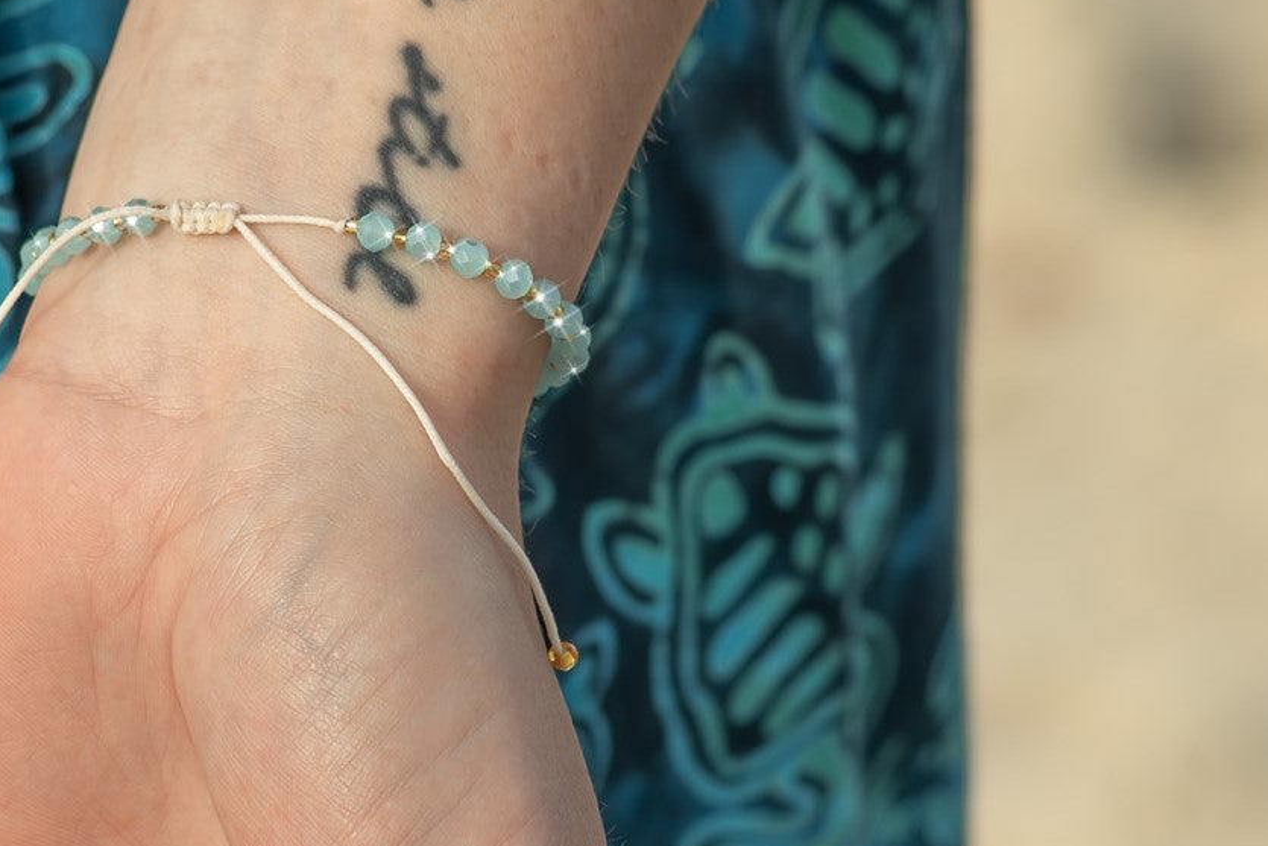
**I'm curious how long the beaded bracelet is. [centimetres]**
6.0 cm

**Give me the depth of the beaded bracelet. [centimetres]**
44.9 cm

